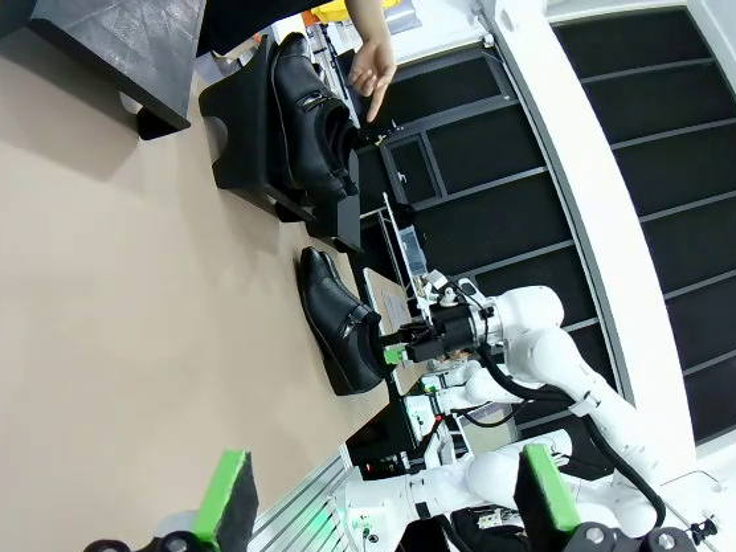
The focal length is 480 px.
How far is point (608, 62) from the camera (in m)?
4.402
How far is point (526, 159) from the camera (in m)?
4.692
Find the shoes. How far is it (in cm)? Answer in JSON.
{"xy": [340, 326], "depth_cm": 79.5}
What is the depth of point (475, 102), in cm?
485.7
